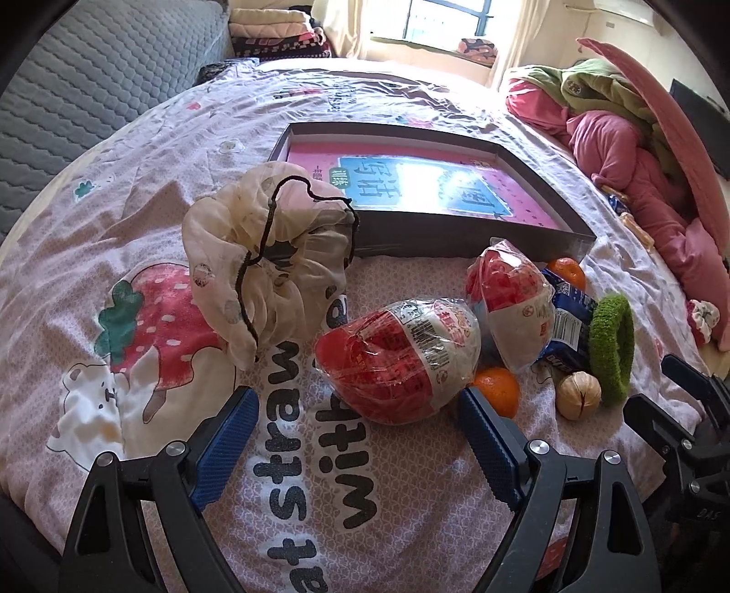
Operator: How much is the width of the wrapped red-and-white toy egg seen at (397, 360)? Round it.
Robot: roughly 7 cm
